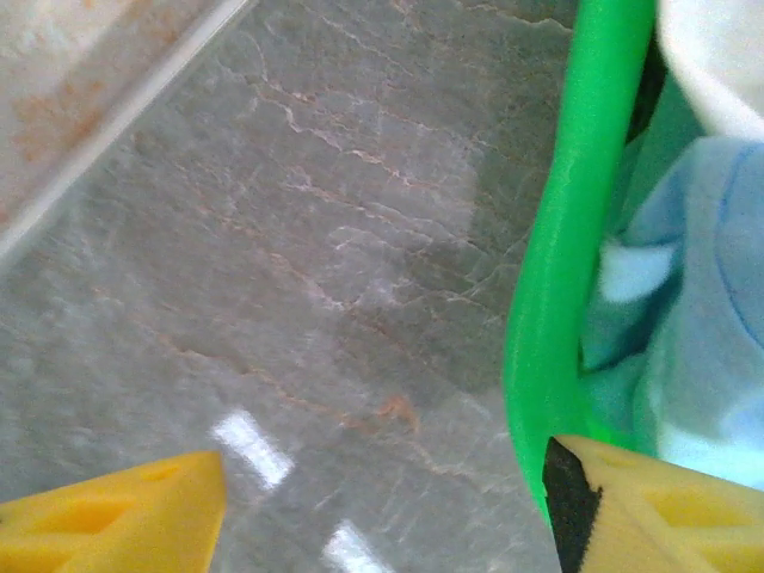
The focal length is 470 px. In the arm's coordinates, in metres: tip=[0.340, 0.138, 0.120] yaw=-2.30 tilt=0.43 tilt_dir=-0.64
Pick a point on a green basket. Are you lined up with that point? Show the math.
Green basket: pixel (547, 405)
Where the gripper would land: (394, 361)
Offset right in the image ≈ 0.041 m
Offset up in the image ≈ 0.003 m
Image right, in the arm's axes = (cos(yaw), sin(yaw)) = (cos(-2.30), sin(-2.30)) = (-0.666, -0.746)
Image up, in the arm's axes = (-sin(yaw), cos(yaw)) = (0.746, -0.666)
Move = offset right × image right + offset up × image up = 0.041 × (-0.666, -0.746) + 0.003 × (0.746, -0.666) = (-0.025, -0.033) m
Target = tip + move = (0.340, 0.138) + (-0.025, -0.033) = (0.315, 0.105) m
Distance to move = √((-0.025)² + (-0.033)²) = 0.041 m
Lined up (within 0.02 m)? 0.041 ≥ 0.02, so no
